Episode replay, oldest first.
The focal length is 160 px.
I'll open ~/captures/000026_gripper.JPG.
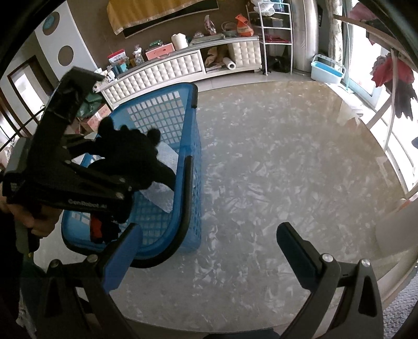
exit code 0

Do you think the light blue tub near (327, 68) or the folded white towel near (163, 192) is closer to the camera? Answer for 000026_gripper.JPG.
The folded white towel
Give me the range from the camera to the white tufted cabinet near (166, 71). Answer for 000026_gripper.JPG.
About 1.244 meters
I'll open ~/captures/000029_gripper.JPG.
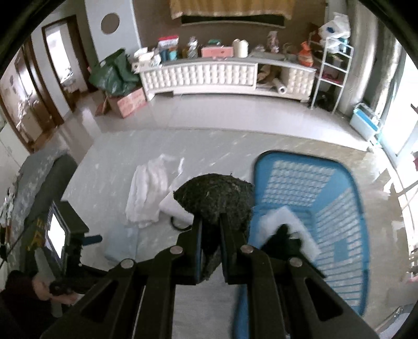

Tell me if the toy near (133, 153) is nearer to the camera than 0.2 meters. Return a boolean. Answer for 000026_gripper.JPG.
True
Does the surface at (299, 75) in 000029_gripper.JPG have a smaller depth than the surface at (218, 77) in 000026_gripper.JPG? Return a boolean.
True
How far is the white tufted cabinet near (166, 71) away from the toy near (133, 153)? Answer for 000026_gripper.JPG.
About 1.517 meters
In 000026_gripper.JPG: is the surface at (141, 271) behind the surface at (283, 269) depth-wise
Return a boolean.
True
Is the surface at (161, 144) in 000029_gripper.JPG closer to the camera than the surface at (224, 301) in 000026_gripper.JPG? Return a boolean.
False
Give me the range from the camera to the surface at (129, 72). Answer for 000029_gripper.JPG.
About 1.161 meters
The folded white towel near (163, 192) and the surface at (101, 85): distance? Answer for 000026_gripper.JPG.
About 1.699 meters
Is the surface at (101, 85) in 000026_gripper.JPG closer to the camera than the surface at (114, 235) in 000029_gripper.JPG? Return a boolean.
False
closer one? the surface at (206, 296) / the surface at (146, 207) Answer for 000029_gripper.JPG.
The surface at (206, 296)
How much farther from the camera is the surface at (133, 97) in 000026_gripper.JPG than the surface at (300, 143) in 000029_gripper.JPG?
1.024 meters
